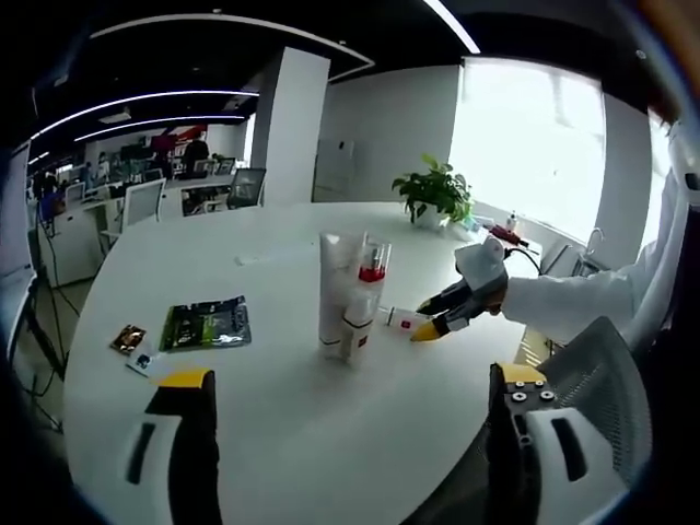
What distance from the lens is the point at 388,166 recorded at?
287.1cm

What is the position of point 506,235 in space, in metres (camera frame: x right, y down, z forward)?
(0.967, -0.170, 1.220)

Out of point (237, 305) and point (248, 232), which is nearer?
point (237, 305)

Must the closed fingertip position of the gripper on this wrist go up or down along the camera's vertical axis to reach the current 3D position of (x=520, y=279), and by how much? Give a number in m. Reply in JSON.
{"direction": "up", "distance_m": 0.024}

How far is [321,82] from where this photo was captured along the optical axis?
2.36 m

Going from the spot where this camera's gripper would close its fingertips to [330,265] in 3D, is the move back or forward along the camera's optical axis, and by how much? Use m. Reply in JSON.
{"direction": "forward", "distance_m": 0.122}

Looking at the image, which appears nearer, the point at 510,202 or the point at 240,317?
the point at 240,317

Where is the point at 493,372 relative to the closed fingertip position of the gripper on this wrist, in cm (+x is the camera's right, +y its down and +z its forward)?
(7.6, 0.8, -2.9)

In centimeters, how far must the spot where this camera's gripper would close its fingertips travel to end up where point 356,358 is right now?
18.1

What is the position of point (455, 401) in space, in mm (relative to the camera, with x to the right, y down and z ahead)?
(137, 189, 248)

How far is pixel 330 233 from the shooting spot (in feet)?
0.78

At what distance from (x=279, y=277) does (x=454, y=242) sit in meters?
0.78

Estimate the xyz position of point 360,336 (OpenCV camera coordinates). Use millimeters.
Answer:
(8, 90, 271)

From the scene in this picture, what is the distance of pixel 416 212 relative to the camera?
1.05 meters

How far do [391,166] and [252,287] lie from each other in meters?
2.83

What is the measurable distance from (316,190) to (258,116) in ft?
5.42

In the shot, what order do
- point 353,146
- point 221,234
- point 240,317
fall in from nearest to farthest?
point 240,317 < point 221,234 < point 353,146

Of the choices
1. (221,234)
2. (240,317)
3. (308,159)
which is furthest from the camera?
(308,159)

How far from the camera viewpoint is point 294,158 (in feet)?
8.78

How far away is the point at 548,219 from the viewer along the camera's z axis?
5.376 ft

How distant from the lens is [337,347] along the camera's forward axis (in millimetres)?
294

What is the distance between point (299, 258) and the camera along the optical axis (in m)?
0.60

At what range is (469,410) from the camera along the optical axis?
0.763 feet

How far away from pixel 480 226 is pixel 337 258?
1538mm

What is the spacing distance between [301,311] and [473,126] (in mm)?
2682

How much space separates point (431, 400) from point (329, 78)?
4.53 m
